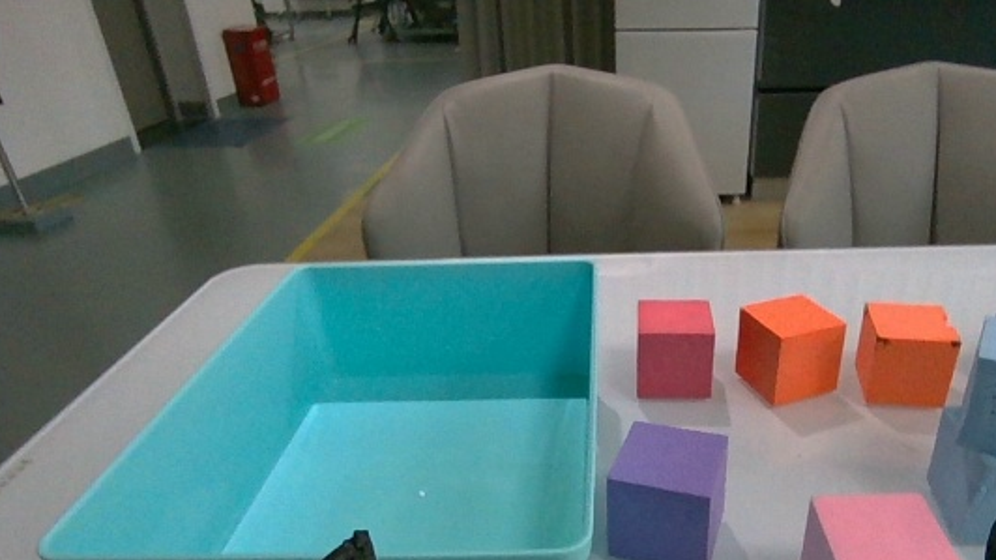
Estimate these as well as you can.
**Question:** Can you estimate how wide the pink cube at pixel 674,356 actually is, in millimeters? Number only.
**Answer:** 58

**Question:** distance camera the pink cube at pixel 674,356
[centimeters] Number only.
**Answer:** 57.6

